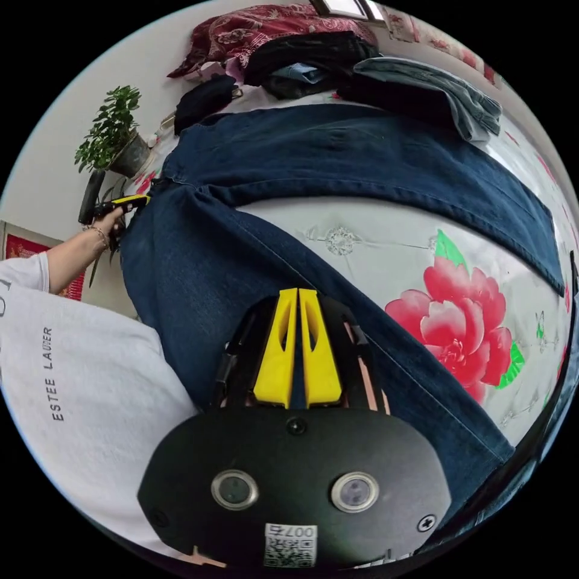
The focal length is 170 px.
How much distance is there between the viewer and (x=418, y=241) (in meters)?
0.181

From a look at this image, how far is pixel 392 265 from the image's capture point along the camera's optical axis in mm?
187

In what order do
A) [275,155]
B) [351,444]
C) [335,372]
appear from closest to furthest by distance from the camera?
[351,444] → [335,372] → [275,155]

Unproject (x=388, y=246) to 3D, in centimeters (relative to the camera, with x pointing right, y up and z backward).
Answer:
(12.3, 6.3, -19.2)

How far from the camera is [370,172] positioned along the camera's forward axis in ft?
0.683

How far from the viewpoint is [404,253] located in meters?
0.185

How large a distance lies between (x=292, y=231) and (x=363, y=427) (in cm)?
23.3

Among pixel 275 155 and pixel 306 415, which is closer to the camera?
pixel 306 415

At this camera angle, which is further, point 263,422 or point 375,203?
point 375,203

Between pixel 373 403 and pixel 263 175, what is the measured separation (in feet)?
1.067

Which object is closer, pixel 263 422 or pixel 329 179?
pixel 263 422

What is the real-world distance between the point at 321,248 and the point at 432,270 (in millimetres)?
150

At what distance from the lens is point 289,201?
24.1cm

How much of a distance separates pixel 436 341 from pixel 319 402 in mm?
194

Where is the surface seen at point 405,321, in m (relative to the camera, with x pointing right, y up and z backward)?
(0.135, -0.030, -0.174)

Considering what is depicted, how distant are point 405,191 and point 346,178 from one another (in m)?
0.091

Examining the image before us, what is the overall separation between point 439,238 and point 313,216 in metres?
0.181

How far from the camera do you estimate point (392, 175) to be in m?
0.198

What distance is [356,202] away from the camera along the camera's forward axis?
8.34 inches

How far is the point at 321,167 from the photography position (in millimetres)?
228

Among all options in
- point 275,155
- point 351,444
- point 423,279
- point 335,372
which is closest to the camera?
point 351,444

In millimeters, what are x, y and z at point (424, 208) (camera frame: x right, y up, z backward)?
(193, 126, -182)

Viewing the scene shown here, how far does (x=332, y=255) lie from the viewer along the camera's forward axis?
211 millimetres
